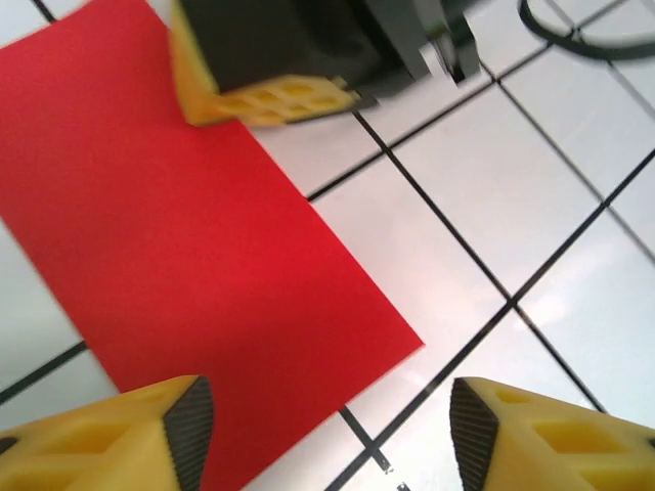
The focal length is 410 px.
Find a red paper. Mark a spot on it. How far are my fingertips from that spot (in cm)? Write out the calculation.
Where the fingertips would meet: at (331, 395), depth ≈ 9.4 cm
Red paper: at (187, 260), depth ≈ 15.2 cm
Forward = object depth − fingertip depth = 15.2 − 9.4 = 5.8 cm
Right of the fingertips ≈ -5.3 cm
Down from the fingertips ≈ -3.0 cm
Total distance = √(forward² + right² + down²) = √(5.8² + (-5.3)² + (-3.0)²) = 8.4 cm
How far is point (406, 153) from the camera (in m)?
0.215
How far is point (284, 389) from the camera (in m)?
0.141
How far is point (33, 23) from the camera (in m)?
0.183
